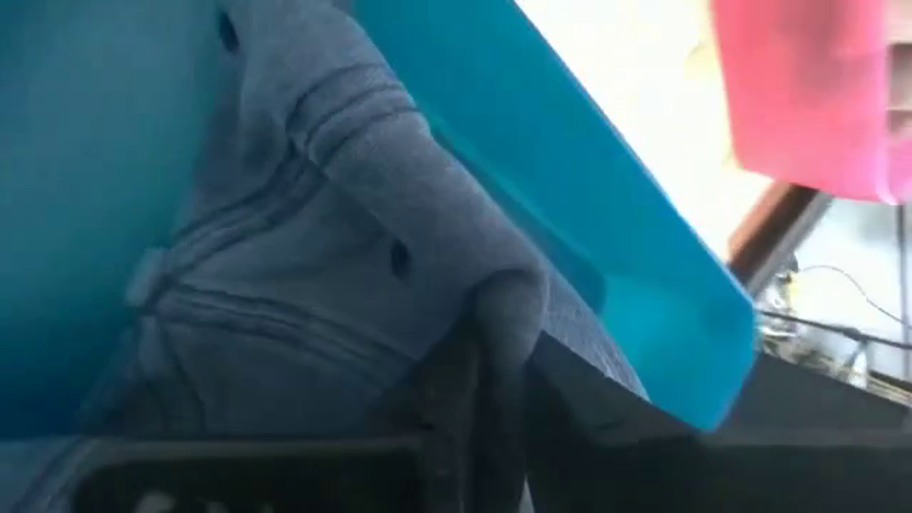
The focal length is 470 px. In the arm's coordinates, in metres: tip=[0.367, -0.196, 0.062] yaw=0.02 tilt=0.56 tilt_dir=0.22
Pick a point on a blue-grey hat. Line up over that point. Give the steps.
Blue-grey hat: pixel (502, 302)
Going straight down, the gripper lands at: (396, 278)
Gap right in the picture ≈ -0.009 m, ignoring height (the point only appears right of the landing spot because of the viewpoint)
Gap up in the picture ≈ 0.014 m, ignoring height (the point only appears below the landing spot because of the viewpoint)
Picture right, in the arm's axes = (cos(yaw), sin(yaw)) = (cos(0.02), sin(0.02)) = (1.000, 0.020)
Picture up, in the arm's axes = (-sin(yaw), cos(yaw)) = (-0.020, 1.000)
Move = gap right × picture right + gap up × picture up = -0.009 × (1.000, 0.020) + 0.014 × (-0.020, 1.000) = (-0.009, 0.014) m
New position = tip + move = (0.367, -0.196) + (-0.009, 0.014) = (0.358, -0.182) m
Distance to move = √((-0.009)² + 0.014²) = 0.017 m
Already lined up (within 0.02 m)? 0.017 < 0.02, so yes
